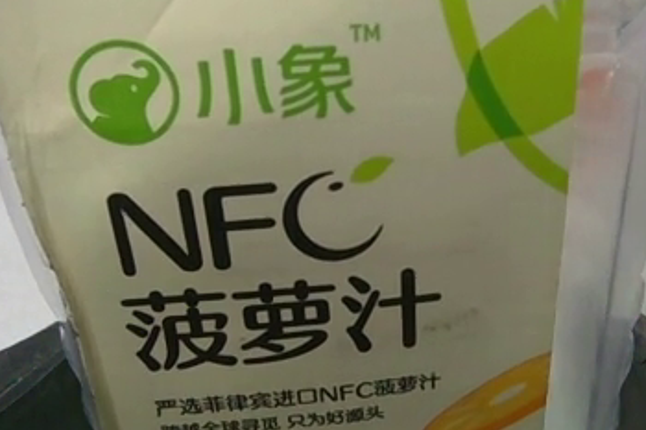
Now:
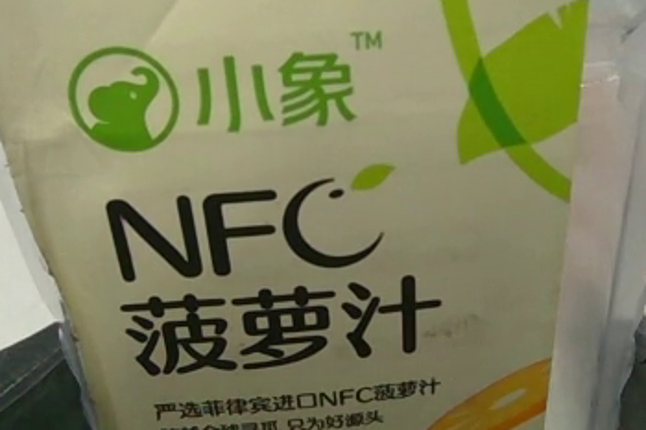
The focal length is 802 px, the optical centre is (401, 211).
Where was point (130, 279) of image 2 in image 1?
moved
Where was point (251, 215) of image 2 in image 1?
moved
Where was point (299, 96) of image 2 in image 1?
moved
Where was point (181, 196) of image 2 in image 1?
moved
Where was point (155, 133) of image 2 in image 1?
moved
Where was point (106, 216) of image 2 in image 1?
moved
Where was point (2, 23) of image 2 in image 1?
moved
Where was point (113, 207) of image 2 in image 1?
moved
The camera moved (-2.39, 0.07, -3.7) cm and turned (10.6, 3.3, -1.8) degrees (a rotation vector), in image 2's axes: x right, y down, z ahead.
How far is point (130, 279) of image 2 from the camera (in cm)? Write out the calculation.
Same point in image 1: it moved, so can't triangulate
Depth: about 8.0 cm
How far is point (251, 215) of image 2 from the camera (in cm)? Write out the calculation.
Same point in image 1: it moved, so can't triangulate
Depth: about 7.8 cm
